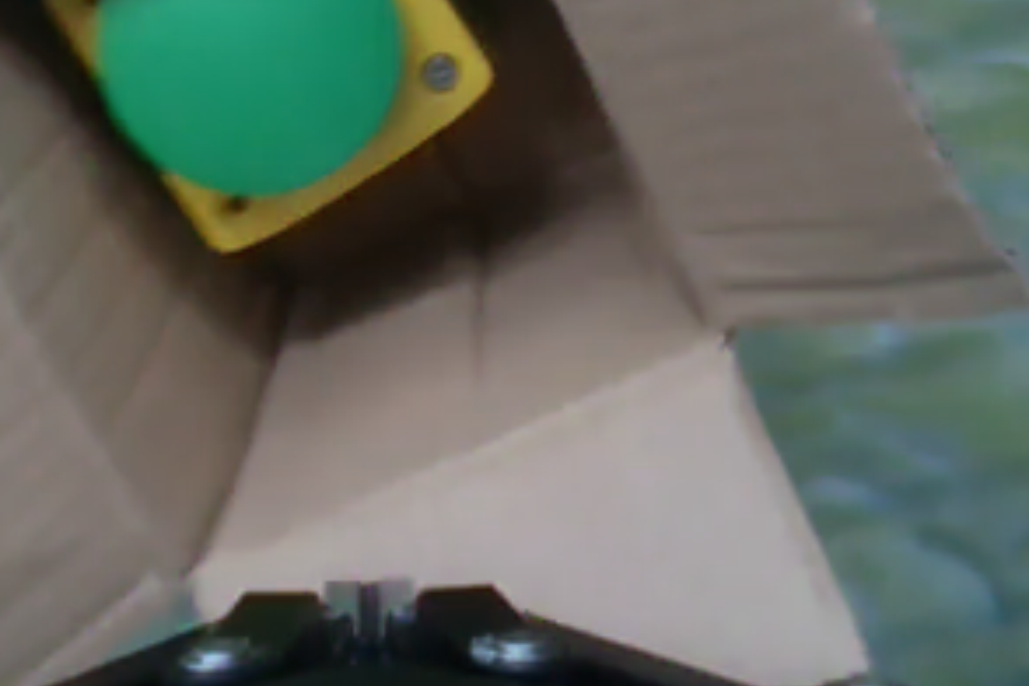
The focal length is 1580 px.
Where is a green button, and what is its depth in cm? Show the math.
Location: (253, 33)
Opposite edges: (96, 43), (400, 43)
Apparent span = 400 - 96 = 304 px
Actual span ~ 5.8 cm
Distance = focal length * actual span / apparent span = 1580 * 5.8 / 304 = 30.1 cm
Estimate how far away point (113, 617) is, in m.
0.275
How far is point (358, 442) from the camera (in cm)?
30.3
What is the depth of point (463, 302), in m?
0.346
